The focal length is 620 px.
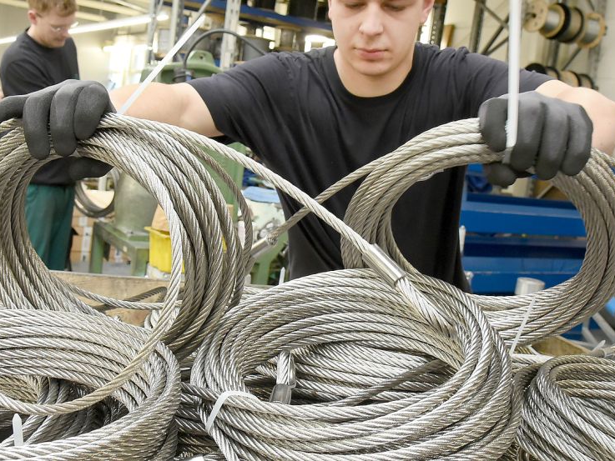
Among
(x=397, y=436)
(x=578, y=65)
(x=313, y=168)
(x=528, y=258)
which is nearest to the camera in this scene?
(x=397, y=436)

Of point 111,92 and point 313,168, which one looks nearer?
point 111,92

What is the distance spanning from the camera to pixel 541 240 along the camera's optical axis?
371cm

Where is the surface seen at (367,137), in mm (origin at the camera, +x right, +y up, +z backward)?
(140, 218, -1449)

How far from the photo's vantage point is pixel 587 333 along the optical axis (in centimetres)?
240

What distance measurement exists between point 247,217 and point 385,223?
11.4 inches

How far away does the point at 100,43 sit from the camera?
15531mm

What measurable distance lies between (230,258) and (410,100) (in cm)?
72

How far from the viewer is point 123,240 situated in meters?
3.01

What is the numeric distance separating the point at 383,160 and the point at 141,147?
354 millimetres

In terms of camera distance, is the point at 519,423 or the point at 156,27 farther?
the point at 156,27

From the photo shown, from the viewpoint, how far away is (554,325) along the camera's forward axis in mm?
1086

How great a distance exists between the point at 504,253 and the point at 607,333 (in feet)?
4.30

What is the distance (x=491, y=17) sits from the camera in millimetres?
6917

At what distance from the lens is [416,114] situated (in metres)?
1.44

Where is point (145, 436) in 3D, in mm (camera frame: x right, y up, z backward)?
(-179, -228, -684)

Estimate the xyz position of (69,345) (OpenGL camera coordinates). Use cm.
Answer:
(-33, -16, -85)

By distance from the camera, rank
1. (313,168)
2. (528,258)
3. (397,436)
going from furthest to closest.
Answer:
(528,258), (313,168), (397,436)

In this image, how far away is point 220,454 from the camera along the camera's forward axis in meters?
0.80

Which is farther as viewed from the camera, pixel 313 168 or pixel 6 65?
pixel 6 65

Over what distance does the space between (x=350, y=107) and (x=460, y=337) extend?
0.72 metres

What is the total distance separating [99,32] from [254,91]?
51.0 ft

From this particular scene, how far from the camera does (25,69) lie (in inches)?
101
